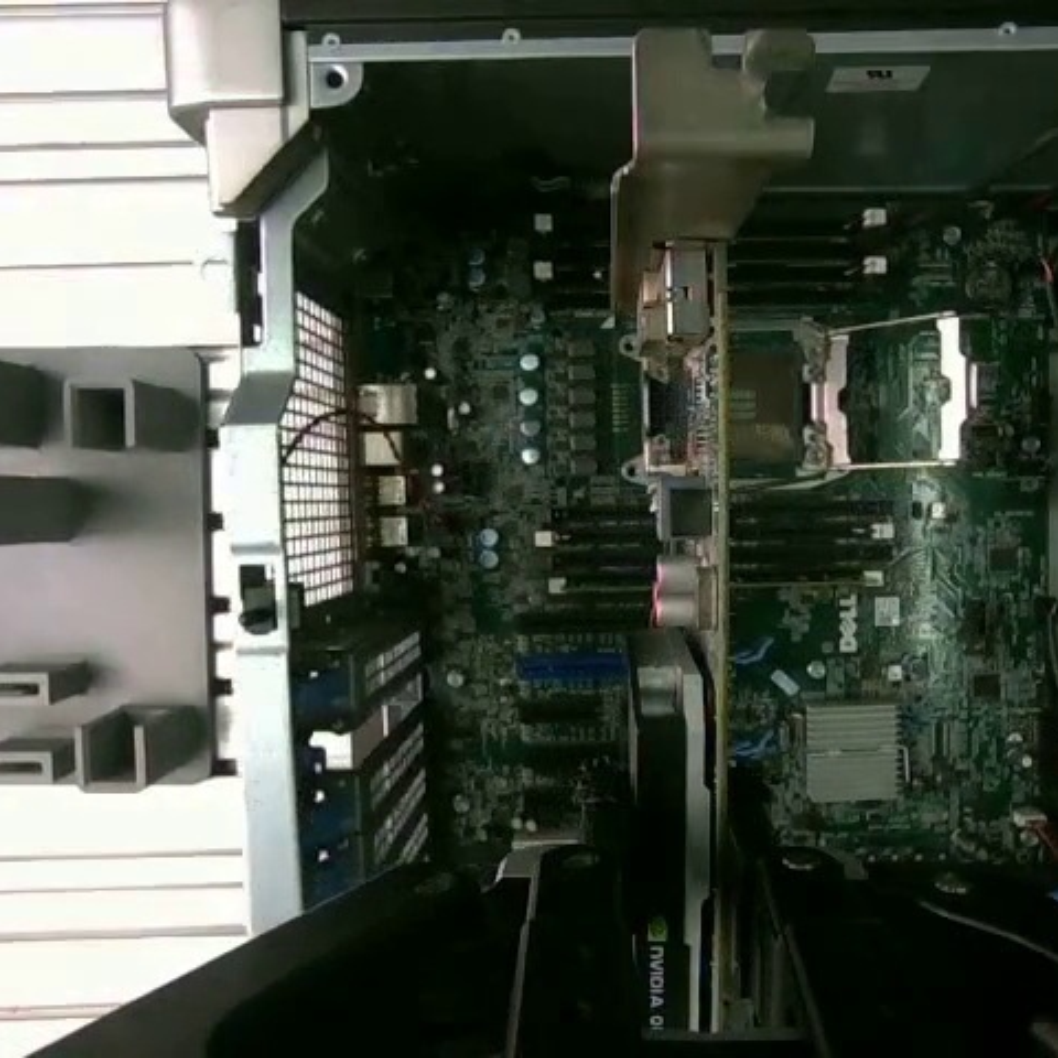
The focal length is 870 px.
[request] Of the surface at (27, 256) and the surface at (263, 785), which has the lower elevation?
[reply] The surface at (27, 256).
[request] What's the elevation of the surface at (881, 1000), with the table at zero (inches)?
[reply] 12.6 in.
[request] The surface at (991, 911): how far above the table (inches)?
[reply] 11.9 in.
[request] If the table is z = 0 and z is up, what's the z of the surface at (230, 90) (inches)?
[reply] 6.3 in.
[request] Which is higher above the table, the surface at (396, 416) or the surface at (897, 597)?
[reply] The surface at (396, 416).
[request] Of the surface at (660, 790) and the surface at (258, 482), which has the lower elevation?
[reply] The surface at (258, 482).
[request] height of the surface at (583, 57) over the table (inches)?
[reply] 6.0 in.
